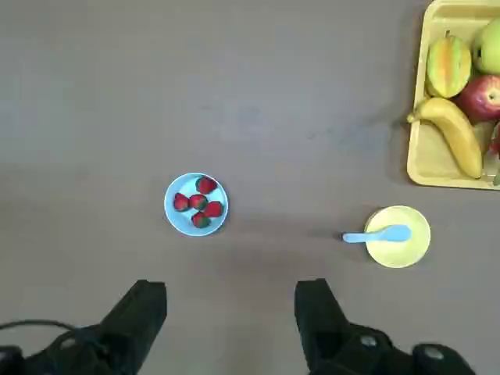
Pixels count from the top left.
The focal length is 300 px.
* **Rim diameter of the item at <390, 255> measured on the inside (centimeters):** 11
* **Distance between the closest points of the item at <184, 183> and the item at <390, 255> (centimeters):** 26
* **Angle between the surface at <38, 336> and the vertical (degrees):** 90
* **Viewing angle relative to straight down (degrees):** 6
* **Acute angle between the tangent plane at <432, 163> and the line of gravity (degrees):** 89
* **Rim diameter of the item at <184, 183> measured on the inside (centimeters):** 11
